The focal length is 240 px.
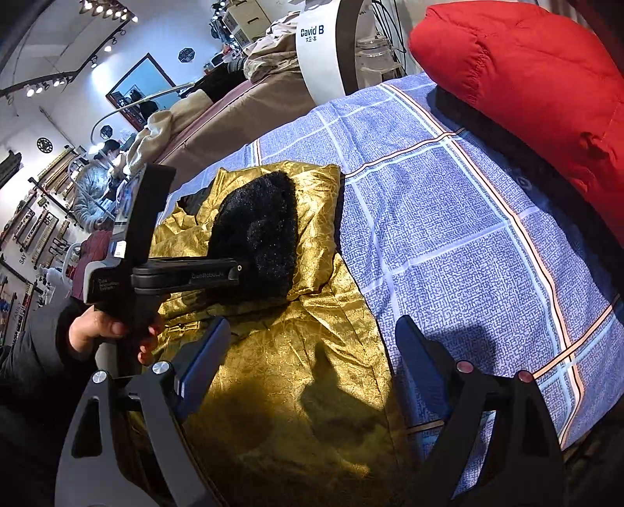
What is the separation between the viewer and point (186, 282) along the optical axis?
15.9 cm

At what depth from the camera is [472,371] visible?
0.214 ft

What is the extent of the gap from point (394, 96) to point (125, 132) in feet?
17.886

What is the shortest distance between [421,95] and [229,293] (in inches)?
17.63

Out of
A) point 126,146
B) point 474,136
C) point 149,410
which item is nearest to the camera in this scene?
point 149,410

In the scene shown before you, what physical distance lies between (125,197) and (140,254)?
0.174 feet

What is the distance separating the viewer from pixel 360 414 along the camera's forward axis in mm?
157

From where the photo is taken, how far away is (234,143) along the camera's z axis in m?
1.130

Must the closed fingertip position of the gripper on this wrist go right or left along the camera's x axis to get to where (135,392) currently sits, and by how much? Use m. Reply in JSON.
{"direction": "left", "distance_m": 0.062}

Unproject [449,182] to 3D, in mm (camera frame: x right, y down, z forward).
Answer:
(168, -85, 250)

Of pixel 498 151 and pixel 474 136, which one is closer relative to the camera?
pixel 498 151

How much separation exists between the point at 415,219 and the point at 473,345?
0.147 m

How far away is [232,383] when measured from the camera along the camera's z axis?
219 mm

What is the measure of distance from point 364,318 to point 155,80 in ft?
18.609

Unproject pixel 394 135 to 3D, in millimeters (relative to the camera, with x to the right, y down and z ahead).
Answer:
(128, -180, 321)

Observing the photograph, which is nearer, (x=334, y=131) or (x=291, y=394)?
(x=291, y=394)

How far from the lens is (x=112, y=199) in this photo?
46.71 inches

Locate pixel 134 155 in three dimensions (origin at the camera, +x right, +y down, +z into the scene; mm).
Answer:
(-1020, -558, 1023)

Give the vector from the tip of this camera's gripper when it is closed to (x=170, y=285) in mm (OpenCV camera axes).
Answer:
(-101, -13, 19)

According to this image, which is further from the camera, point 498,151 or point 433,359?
point 498,151

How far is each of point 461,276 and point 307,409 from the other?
0.608 feet

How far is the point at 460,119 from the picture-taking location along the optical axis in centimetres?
26.6

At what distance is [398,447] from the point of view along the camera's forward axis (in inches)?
5.05

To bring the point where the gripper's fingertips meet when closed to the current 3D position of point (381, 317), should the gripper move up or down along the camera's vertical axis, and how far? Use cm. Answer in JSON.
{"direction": "down", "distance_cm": 2.5}

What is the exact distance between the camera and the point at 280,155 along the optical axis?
1.392ft

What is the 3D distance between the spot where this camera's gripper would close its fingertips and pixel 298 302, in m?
0.116

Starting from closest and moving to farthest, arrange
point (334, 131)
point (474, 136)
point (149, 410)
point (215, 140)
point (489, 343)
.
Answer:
point (149, 410) → point (489, 343) → point (474, 136) → point (334, 131) → point (215, 140)
